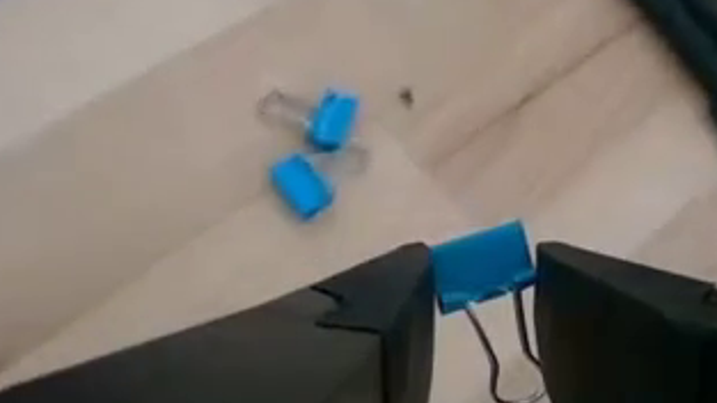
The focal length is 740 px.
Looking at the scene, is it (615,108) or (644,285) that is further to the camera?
(615,108)

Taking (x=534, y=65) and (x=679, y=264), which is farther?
(x=534, y=65)

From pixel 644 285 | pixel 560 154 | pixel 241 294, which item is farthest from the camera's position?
pixel 560 154

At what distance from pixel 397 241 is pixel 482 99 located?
0.163 feet

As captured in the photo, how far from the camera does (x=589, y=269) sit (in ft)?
0.293

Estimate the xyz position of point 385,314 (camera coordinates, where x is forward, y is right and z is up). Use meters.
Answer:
(0.073, 0.003, -0.011)

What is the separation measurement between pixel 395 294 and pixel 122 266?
0.114 metres

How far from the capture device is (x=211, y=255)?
18.1 centimetres

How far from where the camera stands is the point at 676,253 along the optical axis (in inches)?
7.53

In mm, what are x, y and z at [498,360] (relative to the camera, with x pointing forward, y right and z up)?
(176, 33, -37)

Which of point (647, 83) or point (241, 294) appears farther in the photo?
point (647, 83)

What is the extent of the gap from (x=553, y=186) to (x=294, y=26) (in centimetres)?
8.5

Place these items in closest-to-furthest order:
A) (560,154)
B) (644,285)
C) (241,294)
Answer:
(644,285) < (241,294) < (560,154)

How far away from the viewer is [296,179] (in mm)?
187

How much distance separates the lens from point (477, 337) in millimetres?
178

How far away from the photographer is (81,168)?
0.187 m

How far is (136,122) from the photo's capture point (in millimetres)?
193

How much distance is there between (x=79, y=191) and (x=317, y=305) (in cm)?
12.4

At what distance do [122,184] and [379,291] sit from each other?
121mm

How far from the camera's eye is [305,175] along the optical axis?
187 mm

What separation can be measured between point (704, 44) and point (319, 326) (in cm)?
18.6

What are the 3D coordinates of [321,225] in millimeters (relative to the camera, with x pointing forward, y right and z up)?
(186, -9, -6)

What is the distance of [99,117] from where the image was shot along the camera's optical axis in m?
0.192
